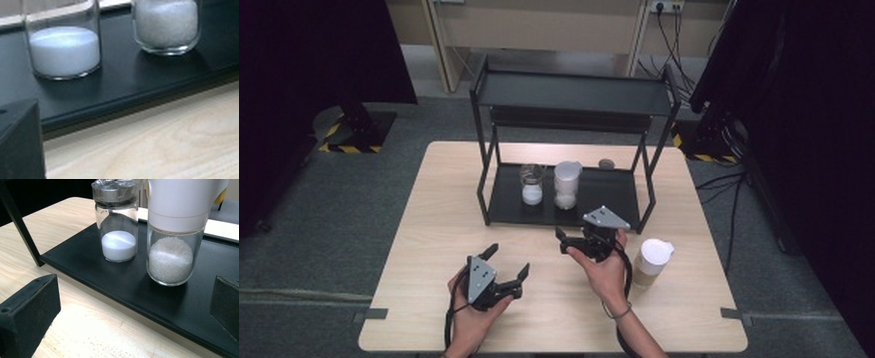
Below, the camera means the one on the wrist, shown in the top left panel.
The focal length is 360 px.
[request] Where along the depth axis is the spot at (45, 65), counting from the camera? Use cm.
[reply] 27.5 cm
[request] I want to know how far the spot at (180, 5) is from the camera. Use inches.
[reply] 11.0 in
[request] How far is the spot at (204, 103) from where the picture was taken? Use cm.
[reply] 25.4 cm
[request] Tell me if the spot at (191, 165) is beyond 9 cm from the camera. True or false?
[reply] true
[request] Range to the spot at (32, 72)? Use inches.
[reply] 11.6 in
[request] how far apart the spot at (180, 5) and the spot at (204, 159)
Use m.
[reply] 0.132 m
